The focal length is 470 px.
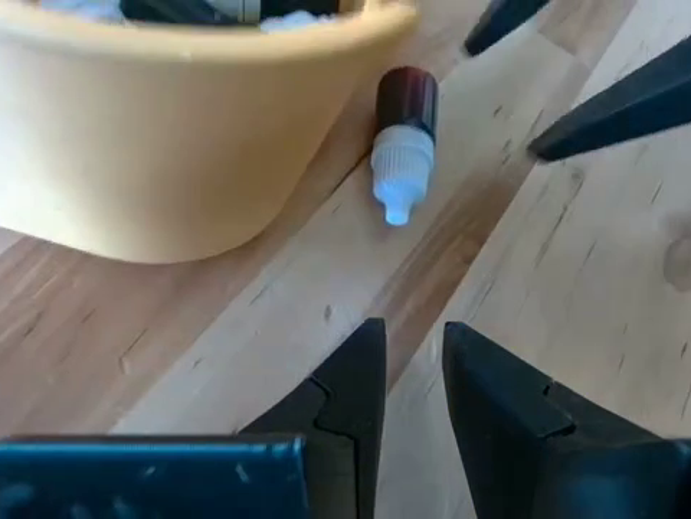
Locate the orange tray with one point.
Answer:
(133,144)

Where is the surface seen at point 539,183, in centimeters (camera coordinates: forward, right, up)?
(15.4, 6.6, 2.6)

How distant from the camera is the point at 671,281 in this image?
15.2 cm

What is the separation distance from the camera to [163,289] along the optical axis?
110 millimetres

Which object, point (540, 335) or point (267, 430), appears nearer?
point (267, 430)

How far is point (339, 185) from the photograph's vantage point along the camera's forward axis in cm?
13.4

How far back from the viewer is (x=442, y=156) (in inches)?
5.83

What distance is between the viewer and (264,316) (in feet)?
0.371

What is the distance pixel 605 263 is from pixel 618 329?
2.3cm

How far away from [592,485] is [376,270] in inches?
3.28

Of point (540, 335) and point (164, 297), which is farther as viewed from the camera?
point (540, 335)

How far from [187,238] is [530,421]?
7.6 cm

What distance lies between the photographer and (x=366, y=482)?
0.070 metres

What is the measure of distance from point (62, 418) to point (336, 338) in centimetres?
5.8

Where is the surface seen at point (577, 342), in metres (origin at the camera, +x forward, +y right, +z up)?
(0.132, 0.069, -0.024)

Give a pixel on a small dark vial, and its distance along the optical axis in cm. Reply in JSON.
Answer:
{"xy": [403, 127], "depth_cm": 12.9}

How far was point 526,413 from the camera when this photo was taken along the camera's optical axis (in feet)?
0.207

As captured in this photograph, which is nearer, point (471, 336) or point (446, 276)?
point (471, 336)

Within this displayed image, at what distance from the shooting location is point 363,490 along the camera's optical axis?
0.066 metres
